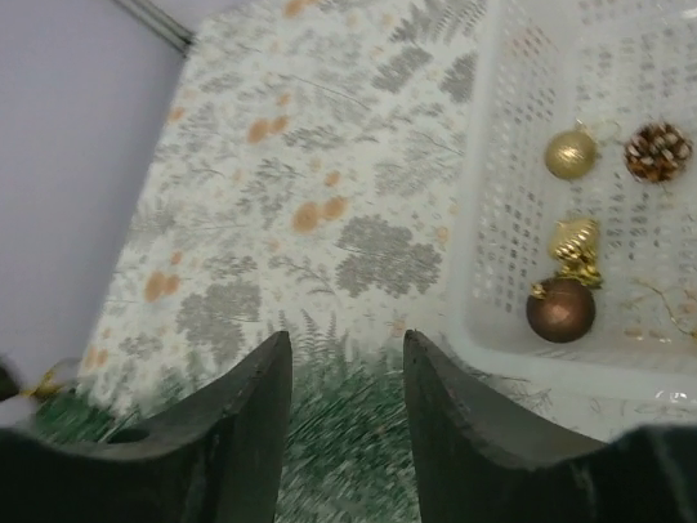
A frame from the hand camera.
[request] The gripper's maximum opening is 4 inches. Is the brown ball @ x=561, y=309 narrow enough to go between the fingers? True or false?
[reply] true
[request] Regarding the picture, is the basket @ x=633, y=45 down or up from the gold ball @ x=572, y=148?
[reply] up
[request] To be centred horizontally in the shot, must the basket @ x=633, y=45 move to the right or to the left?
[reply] left
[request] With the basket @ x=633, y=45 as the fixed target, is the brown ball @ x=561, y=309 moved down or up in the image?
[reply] up
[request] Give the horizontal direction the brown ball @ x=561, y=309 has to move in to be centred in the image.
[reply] left
